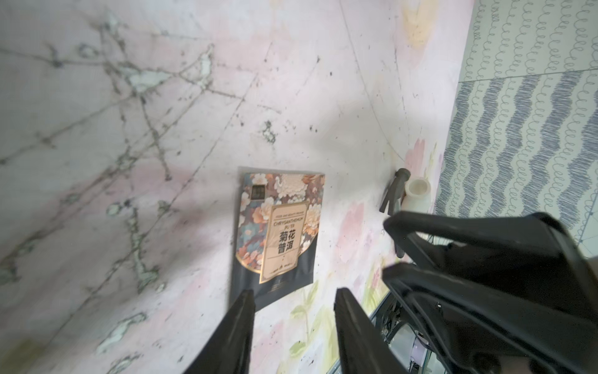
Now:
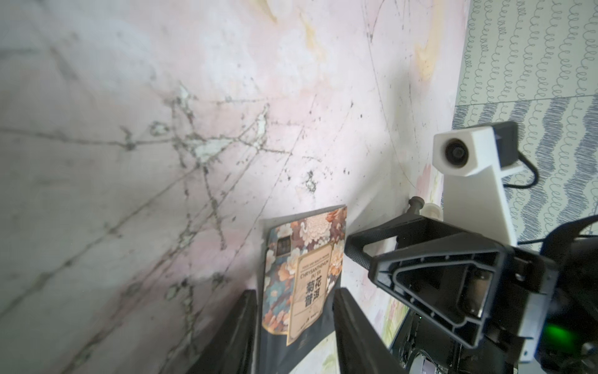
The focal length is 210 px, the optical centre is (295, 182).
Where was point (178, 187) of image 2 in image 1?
[113, 111]
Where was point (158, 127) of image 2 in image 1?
[86, 49]
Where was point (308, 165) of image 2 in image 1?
[265, 115]
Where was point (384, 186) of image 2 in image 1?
[363, 152]
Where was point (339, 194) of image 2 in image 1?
[304, 150]
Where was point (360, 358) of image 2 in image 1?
on the gripper
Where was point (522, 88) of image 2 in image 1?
[532, 61]
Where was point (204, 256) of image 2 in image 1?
[147, 182]
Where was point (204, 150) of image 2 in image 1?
[140, 80]
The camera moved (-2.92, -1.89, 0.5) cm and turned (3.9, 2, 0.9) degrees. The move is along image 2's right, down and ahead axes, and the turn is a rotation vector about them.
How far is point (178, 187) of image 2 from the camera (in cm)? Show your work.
In image 1: (113, 111)
Lens distortion: small
With the camera's turn undone = (113, 111) rotated by (-3.9, -2, -0.9) degrees = (103, 128)
Shift in x = 103 - 178 = -75 px
Pixels from centre = 103 - 295 = -192 px
Depth = (focal length * move right - pixels from centre * move ahead) / shift = (210 * (-2.92) - (-192) * 0.5) / (-75) = (-613.2 - (-96)) / (-75) = -517.2 / (-75) = 6.9 cm
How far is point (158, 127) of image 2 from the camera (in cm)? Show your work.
In image 1: (86, 49)
Lens distortion: small, but non-square pixels can throw off triangulation
Estimated depth ≈ 6.2 cm
